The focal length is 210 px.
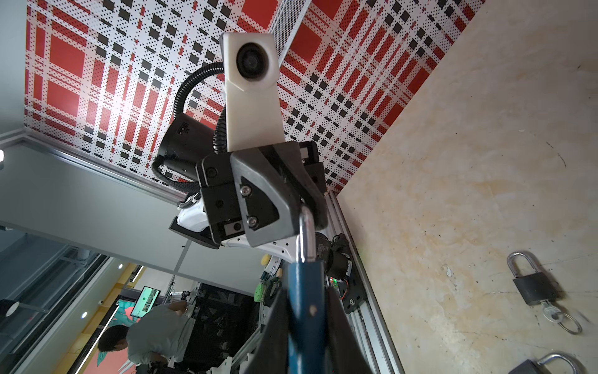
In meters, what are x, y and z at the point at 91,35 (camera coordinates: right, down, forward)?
(-0.537, -0.348, 0.529)

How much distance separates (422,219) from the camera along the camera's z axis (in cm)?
43.5

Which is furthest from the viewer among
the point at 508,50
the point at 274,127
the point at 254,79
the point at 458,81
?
the point at 458,81

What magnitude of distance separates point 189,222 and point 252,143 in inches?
13.17

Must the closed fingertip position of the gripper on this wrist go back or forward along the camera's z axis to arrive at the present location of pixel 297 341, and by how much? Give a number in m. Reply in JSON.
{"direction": "back", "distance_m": 0.025}

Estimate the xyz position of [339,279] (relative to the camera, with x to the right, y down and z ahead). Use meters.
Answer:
(0.094, 0.231, 0.538)

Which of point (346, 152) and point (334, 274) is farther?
point (346, 152)

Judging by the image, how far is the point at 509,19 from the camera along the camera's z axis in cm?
44.8

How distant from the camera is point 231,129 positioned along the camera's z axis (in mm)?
163

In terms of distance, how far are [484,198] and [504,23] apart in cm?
38.8

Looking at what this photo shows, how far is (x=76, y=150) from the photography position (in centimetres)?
66.0

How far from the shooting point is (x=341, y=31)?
583 millimetres

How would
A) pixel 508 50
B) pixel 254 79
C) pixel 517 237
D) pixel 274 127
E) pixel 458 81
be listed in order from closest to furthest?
pixel 254 79
pixel 274 127
pixel 517 237
pixel 508 50
pixel 458 81

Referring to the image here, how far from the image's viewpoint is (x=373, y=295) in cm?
46.4

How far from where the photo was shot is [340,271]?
527 mm

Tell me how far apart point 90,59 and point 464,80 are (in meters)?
0.940

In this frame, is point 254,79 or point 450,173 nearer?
point 254,79

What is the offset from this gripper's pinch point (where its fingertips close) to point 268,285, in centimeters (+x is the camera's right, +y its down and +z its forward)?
(-14.3, 34.5, 76.6)

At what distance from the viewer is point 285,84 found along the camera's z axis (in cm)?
63.2

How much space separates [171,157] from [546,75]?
56.8 cm

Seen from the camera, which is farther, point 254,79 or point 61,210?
point 61,210

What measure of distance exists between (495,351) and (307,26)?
0.711 meters

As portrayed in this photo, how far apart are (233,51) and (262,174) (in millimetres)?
76

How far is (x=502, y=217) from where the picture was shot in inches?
12.59

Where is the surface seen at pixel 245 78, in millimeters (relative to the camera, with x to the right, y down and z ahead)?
(-39, -66, 143)

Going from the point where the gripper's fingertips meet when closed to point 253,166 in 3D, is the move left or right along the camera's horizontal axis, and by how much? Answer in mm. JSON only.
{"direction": "left", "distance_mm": 29}

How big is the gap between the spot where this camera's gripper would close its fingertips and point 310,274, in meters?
0.024
